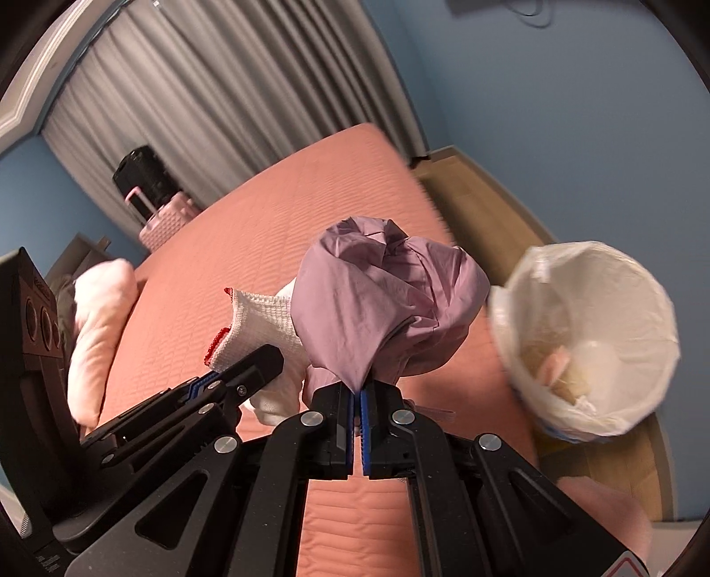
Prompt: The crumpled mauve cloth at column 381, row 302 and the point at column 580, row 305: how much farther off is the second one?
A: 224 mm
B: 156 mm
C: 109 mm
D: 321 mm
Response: A

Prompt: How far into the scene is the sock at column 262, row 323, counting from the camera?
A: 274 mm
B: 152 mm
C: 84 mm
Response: B

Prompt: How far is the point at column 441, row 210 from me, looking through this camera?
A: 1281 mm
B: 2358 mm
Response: A

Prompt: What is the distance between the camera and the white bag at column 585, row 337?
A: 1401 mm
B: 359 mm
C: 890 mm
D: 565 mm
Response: B

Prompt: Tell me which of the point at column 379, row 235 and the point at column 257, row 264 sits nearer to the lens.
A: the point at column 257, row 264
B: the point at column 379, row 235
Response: B

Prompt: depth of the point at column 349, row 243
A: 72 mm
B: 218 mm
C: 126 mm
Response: C

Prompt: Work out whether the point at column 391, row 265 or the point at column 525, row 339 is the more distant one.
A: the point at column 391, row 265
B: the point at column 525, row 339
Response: B

